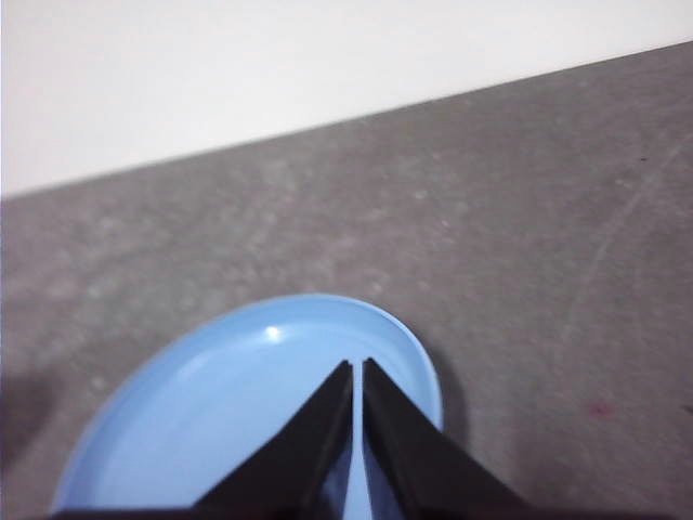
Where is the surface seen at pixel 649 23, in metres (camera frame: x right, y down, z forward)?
(0.359, -0.288, 0.597)

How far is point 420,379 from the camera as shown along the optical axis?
0.837ft

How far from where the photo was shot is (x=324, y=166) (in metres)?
0.590

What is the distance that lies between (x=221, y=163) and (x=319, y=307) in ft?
1.469

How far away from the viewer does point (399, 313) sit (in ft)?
1.085

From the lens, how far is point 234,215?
1.774 feet

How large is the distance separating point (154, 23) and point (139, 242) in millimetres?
321

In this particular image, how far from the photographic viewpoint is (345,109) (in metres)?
0.700

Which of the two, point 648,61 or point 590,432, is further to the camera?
point 648,61

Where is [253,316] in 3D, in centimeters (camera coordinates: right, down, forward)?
(-7.0, 4.0, 33.6)

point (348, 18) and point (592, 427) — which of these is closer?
point (592, 427)

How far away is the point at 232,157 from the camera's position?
0.710 meters

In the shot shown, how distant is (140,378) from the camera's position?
0.307 meters

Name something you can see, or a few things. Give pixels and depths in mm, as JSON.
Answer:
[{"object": "blue plate", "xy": [218, 402], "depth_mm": 305}]

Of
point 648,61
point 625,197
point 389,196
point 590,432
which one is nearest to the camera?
point 590,432

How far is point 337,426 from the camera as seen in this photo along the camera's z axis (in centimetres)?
8.9

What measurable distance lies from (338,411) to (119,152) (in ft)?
2.636

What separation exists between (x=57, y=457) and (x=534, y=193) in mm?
393
